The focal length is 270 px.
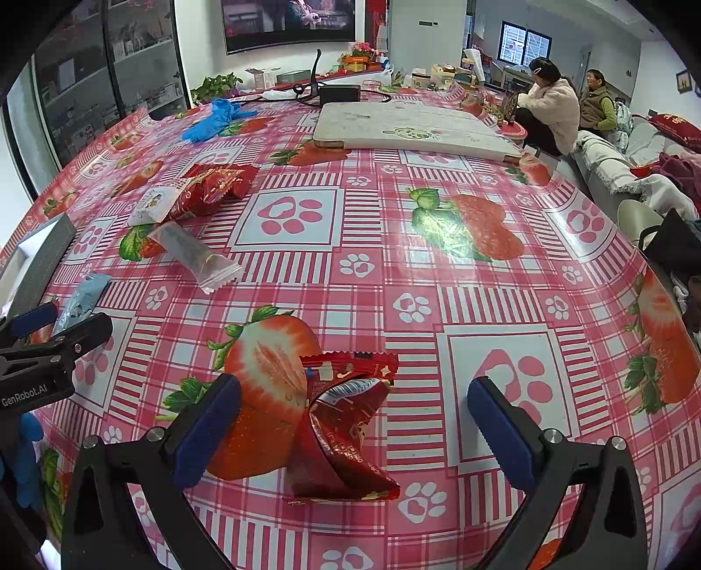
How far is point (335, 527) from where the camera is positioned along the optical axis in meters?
0.08

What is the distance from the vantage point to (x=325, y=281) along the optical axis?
148mm

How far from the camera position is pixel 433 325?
13.2cm

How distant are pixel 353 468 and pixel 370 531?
3.7cm

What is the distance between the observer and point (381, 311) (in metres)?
0.14

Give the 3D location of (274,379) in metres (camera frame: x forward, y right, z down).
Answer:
(0.116, -0.035, 0.036)

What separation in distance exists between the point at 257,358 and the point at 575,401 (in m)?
0.17

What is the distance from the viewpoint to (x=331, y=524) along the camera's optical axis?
0.259 feet

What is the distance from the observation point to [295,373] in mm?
118

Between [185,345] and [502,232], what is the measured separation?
21.9cm

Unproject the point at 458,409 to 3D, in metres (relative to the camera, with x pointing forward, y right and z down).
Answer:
(0.107, 0.047, 0.048)

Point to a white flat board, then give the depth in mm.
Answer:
(416,127), 271 mm

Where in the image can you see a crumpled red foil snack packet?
[346,430]

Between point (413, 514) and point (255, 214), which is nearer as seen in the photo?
point (413, 514)

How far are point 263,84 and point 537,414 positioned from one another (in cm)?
251.9

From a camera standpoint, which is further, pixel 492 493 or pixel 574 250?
pixel 574 250

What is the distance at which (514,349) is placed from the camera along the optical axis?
12.1 centimetres

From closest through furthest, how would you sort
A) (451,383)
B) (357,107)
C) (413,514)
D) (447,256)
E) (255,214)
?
(413,514) < (451,383) < (447,256) < (255,214) < (357,107)

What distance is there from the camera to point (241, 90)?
1568 mm
